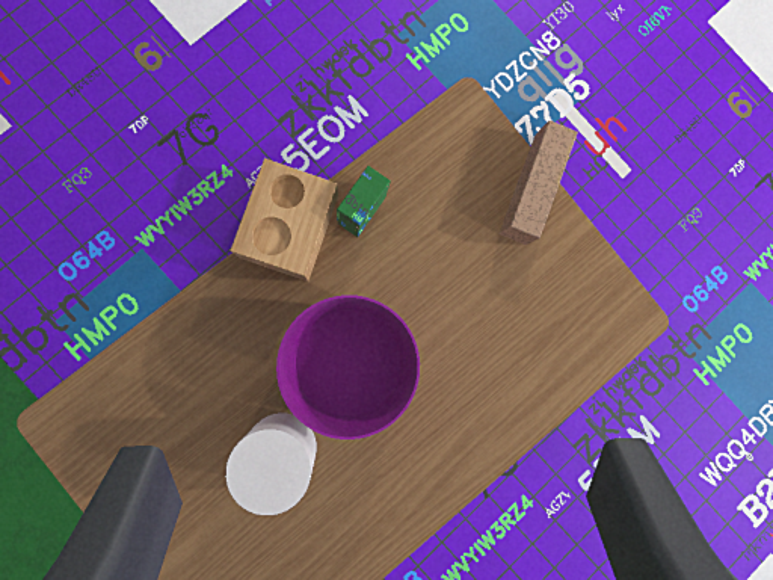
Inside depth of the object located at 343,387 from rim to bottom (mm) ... 57 mm
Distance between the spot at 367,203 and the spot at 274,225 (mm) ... 78 mm
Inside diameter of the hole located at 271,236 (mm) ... 31 mm
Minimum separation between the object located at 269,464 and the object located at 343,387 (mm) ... 8 mm
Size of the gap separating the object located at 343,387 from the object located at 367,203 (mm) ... 55 mm
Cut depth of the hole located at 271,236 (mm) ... 6 mm
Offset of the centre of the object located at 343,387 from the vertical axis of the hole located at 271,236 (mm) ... 118 mm
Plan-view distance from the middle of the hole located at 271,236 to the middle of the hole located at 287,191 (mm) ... 38 mm
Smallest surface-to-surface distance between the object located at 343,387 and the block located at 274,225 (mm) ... 26 mm
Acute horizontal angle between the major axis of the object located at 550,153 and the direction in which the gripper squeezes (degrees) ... 68 degrees
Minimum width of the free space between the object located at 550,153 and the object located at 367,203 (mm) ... 106 mm
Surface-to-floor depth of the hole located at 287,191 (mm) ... 11 mm
